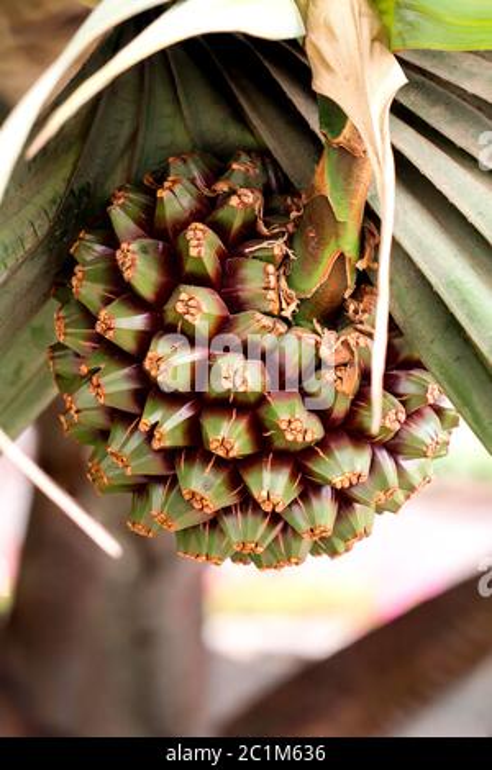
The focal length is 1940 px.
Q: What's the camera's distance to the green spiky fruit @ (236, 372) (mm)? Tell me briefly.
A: About 822 mm.
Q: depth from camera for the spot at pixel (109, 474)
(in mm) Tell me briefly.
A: Maybe 872 mm.
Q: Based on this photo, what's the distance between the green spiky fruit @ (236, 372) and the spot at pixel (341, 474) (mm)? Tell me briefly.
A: roughly 67 mm
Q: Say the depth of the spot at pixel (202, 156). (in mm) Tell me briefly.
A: Estimated at 878 mm.
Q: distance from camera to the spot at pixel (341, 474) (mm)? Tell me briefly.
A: Around 844 mm.
